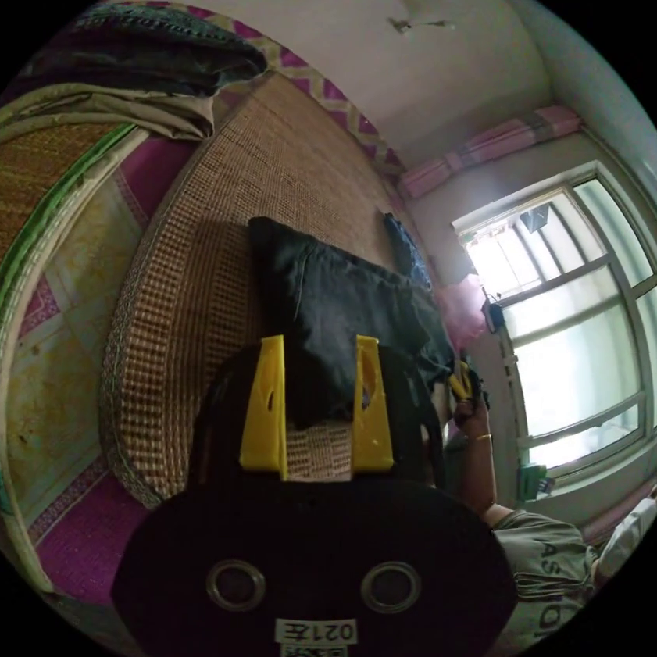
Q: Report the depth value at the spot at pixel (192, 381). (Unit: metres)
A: 0.169 m
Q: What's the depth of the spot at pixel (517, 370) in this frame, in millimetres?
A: 1374 mm
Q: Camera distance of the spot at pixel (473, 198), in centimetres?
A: 170.8 cm
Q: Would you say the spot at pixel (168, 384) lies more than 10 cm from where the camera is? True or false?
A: True
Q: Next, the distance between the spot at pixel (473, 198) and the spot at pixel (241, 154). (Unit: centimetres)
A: 234.2 cm
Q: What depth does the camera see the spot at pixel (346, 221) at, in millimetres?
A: 578 mm
